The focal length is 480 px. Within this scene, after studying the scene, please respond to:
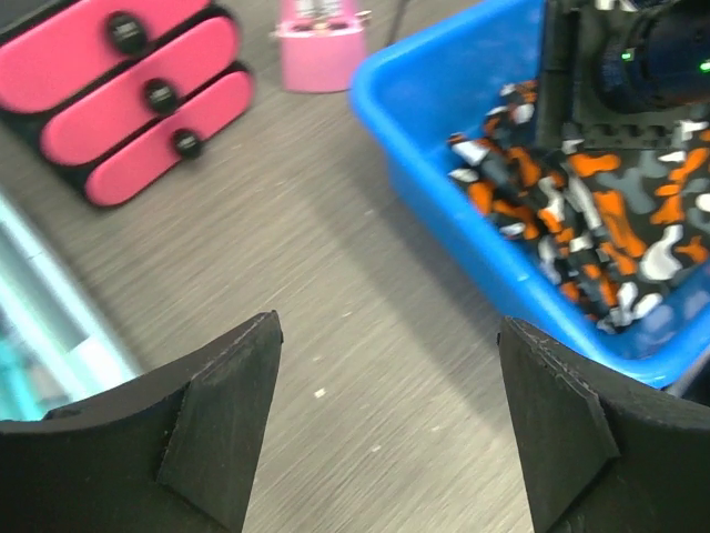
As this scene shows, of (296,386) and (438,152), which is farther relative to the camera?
(438,152)

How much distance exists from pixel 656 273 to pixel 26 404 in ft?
1.63

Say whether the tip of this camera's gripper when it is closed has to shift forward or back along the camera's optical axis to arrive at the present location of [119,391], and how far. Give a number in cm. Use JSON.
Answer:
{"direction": "back", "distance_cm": 5.7}

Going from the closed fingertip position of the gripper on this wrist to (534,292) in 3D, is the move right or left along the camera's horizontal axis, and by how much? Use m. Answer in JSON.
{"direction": "right", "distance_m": 0.103}

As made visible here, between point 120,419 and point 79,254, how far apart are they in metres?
0.43

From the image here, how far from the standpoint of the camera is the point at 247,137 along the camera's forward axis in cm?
49.8

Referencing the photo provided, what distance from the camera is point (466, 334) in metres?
0.41

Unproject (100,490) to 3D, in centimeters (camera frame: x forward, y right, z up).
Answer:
(6.4, -3.2, -2.9)

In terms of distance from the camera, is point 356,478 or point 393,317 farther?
point 393,317

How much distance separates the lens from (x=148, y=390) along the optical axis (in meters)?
0.09

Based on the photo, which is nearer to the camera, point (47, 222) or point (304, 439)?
point (304, 439)

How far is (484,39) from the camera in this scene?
408mm

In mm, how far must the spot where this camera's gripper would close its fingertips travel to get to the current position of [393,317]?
269

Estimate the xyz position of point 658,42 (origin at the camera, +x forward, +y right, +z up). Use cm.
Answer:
(23.5, 15.9, 11.7)

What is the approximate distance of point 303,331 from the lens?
0.41 m

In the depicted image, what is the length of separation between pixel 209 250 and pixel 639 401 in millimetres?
413

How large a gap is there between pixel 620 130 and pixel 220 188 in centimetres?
35.0

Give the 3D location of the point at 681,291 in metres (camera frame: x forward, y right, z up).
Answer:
(0.369, 0.269, -0.021)

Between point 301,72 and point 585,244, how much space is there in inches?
12.88

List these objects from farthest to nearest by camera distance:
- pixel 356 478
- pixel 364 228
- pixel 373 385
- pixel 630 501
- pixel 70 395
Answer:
pixel 364 228 > pixel 373 385 > pixel 356 478 > pixel 70 395 > pixel 630 501

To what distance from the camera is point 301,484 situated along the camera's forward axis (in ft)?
1.20

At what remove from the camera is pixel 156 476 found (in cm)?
7.7

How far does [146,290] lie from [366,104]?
0.811ft

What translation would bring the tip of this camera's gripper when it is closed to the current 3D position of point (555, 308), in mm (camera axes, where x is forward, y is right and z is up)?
(139, 115, -7)

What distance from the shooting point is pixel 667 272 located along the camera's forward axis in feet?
1.29

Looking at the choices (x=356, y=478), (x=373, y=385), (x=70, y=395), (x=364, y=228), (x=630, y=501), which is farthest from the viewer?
(x=364, y=228)

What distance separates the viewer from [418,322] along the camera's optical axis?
0.41 metres
